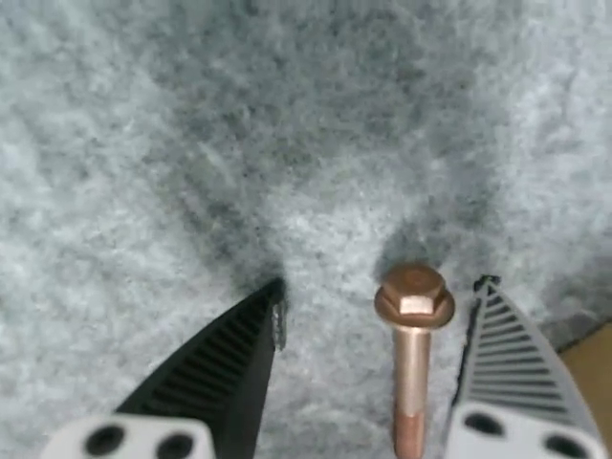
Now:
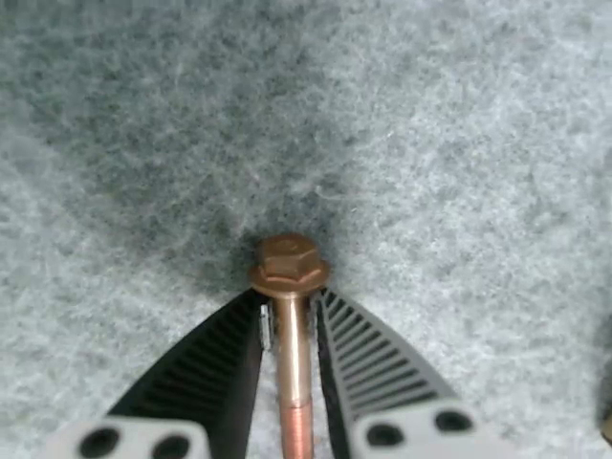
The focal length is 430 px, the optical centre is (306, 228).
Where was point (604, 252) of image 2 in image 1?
[599, 205]
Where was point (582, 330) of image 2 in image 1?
[539, 282]
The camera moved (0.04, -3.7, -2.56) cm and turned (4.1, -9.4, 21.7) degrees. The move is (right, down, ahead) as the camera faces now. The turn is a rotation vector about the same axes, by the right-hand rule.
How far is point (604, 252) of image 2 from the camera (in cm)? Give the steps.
Same point in image 1: (599, 205)
Lens distortion: small
With the camera's turn undone = (599, 205) rotated by (-4.1, 9.4, -21.7) degrees = (682, 100)
Parallax in y = 100 − 252 = -152 px
Pixels from centre = 100 − 228 = -128 px
Depth = (focal length × move down − pixels from centre × move ahead) ÷ parallax = (430 × (-3.7) − (-128) × (-2.56)) ÷ (-152) = (-1591 − 327.68) ÷ (-152) = -1918.68 ÷ (-152) = 12.6 cm
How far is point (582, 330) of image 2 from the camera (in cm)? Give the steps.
Same point in image 1: (539, 282)
Lens distortion: small
With the camera's turn undone = (539, 282) rotated by (-4.1, 9.4, -21.7) degrees = (650, 205)
Parallax in y = 205 − 330 = -125 px
Pixels from centre = 205 − 228 = -23 px
Depth = (focal length × move down − pixels from centre × move ahead) ÷ parallax = (430 × (-3.7) − (-23) × (-2.56)) ÷ (-125) = (-1591 − 58.88) ÷ (-125) = -1649.88 ÷ (-125) = 13.2 cm
